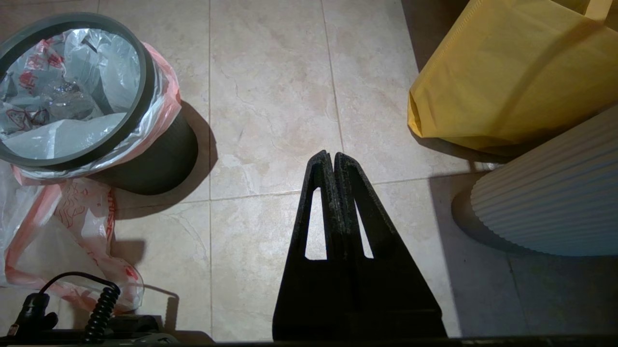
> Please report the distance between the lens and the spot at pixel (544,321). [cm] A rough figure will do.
60 centimeters
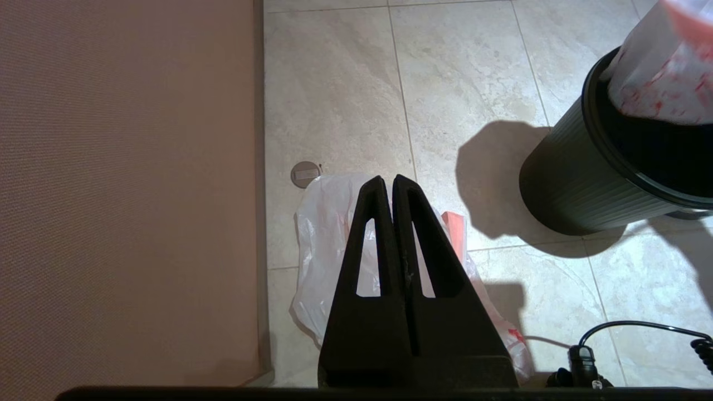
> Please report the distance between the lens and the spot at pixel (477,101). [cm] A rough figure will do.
83 centimeters
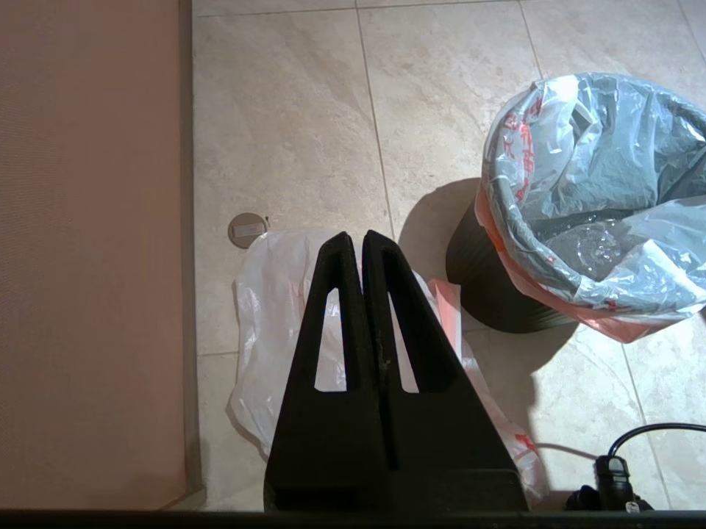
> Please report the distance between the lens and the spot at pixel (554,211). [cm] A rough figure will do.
59 centimeters
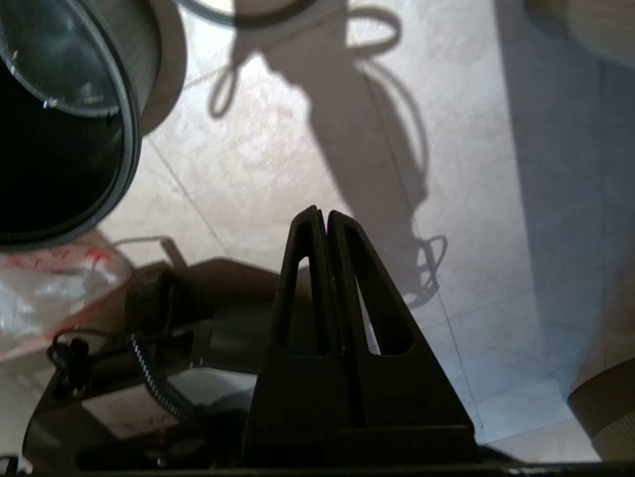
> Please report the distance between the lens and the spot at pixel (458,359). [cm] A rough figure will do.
95 centimeters
